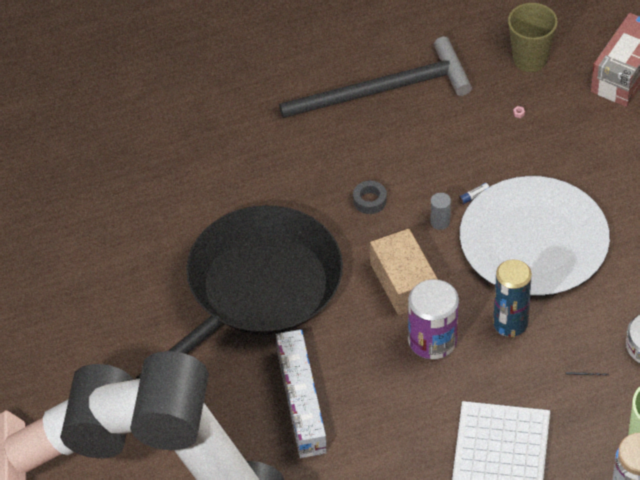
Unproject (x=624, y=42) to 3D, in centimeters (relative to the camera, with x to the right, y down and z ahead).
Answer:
(49.3, -32.0, 396.9)

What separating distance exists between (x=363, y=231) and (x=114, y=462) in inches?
22.01

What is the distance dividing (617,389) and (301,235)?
1.810 feet

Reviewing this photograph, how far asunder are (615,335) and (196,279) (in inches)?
25.35

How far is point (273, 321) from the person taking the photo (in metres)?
3.732

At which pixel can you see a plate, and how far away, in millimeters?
(536, 232), 3823 millimeters

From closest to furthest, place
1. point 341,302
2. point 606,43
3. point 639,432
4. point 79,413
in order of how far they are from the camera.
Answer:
point 79,413
point 639,432
point 341,302
point 606,43

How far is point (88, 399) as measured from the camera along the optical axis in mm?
3292

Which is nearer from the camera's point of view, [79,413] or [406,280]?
[79,413]

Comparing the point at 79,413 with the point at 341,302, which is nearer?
the point at 79,413

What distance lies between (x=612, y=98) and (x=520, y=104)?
14.9 centimetres

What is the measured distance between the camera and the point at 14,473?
11.046 feet

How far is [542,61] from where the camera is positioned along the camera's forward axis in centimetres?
401.1

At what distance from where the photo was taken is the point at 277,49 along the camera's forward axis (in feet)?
13.362

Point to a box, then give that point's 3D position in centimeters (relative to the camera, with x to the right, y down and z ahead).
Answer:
[399, 266], at (12.1, 4.0, 372.4)

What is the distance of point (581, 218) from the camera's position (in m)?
3.830

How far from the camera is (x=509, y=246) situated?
12.493 feet

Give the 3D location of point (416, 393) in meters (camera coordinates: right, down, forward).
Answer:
(0.144, 0.229, 3.651)

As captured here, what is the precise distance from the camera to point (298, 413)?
357.7 cm
